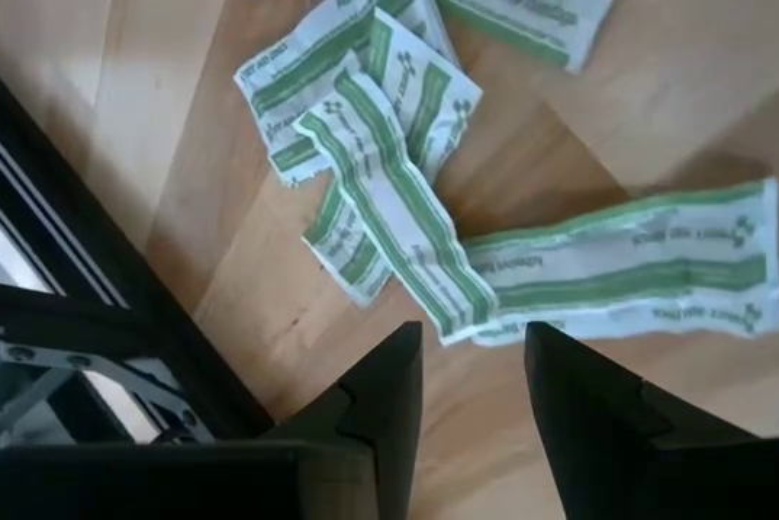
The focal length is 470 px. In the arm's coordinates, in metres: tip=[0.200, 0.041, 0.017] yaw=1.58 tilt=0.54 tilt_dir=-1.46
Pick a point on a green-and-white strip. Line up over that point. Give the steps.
Green-and-white strip: pixel (350, 127)
Where the gripper would land: (528, 286)
Gap right in the image: about -0.060 m
Gap up in the image: about 0.041 m
Image right, in the arm's axes = (cos(yaw), sin(yaw)) = (cos(1.58), sin(1.58)) = (-0.009, 1.000)
Image up, in the arm's axes = (-sin(yaw), cos(yaw)) = (-1.000, -0.009)
Move = gap right * image right + gap up * image up = -0.060 * (-0.009, 1.000) + 0.041 * (-1.000, -0.009) = (-0.040, -0.060) m
Goal = tip + move = (0.200, 0.041) + (-0.040, -0.060) = (0.160, -0.019) m
Distance to move = sqrt((-0.040)^2 + (-0.060)^2) = 0.072 m
Lined up to begin with (within 0.02 m)? 0.072 >= 0.02, so no
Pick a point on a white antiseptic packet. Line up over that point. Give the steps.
White antiseptic packet: pixel (550, 25)
Where the gripper would land: (528, 286)
Gap right in the image: about 0.000 m
Gap up in the image: about 0.067 m
Image right, in the arm's axes = (cos(yaw), sin(yaw)) = (cos(1.58), sin(1.58)) = (-0.009, 1.000)
Image up, in the arm's axes = (-sin(yaw), cos(yaw)) = (-1.000, -0.009)
Move = gap right * image right + gap up * image up = 0.000 * (-0.009, 1.000) + 0.067 * (-1.000, -0.009) = (-0.067, -0.001) m
Goal = tip + move = (0.200, 0.041) + (-0.067, -0.001) = (0.133, 0.040) m
Distance to move = sqrt((-0.067)^2 + (-0.001)^2) = 0.067 m
Lined up to begin with (within 0.02 m)? 0.067 >= 0.02, so no
